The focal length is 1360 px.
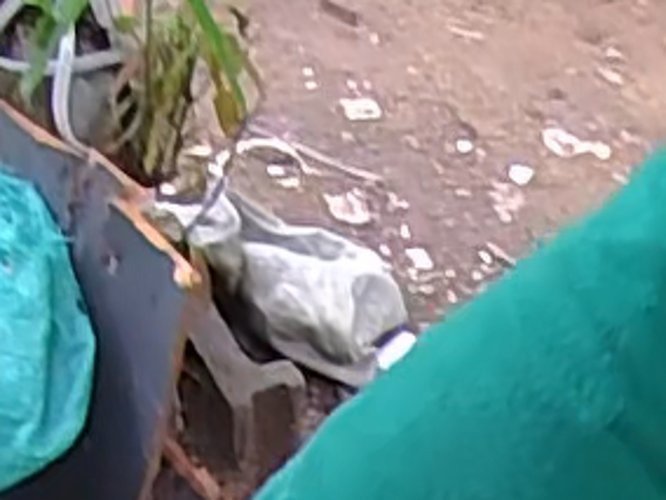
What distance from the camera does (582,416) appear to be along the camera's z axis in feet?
0.874

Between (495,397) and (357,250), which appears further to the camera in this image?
(357,250)

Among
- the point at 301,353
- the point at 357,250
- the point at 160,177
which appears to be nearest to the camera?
the point at 160,177

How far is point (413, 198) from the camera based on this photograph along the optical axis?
2.558 meters

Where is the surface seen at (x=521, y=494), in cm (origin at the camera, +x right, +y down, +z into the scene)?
(3.7, 4.8, 26.8)

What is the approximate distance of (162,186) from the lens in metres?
1.575

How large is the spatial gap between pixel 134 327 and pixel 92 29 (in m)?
0.366

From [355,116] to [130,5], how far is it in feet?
4.636

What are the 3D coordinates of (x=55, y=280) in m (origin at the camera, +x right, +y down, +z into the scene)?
(-0.276, 0.030, 1.332)

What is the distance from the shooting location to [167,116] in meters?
1.509

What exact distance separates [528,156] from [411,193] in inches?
14.99

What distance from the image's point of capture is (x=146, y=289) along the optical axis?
4.246ft

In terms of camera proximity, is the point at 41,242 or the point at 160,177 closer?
the point at 41,242

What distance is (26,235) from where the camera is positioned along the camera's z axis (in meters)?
1.359

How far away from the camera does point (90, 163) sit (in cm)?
138.0

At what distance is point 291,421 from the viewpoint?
173.0cm

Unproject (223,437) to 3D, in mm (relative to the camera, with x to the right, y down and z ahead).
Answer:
(-146, 252, 1813)

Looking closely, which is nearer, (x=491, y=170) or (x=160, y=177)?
(x=160, y=177)

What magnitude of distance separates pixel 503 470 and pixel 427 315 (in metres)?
1.982

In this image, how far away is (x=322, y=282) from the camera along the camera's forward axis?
1.970 m

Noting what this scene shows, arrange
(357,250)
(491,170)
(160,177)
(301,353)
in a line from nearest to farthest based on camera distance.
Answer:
1. (160,177)
2. (301,353)
3. (357,250)
4. (491,170)

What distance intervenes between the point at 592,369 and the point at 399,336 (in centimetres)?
187.6

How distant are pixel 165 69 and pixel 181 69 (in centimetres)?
1.8
